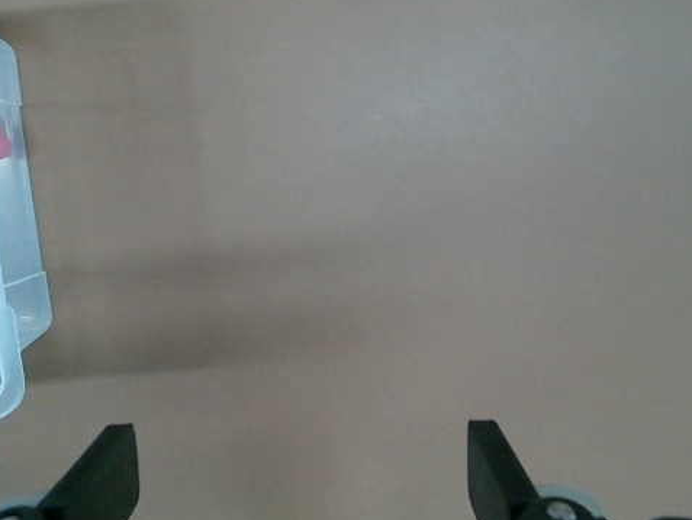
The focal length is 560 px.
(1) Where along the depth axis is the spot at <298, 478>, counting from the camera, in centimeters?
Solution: 68.4 cm
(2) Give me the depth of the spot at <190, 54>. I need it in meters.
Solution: 0.599 m
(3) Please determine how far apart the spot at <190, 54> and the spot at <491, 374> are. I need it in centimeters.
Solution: 49.3 cm
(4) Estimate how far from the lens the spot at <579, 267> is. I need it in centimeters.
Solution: 63.4 cm
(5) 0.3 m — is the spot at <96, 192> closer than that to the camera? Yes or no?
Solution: no
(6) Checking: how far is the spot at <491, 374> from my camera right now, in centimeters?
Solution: 65.7 cm
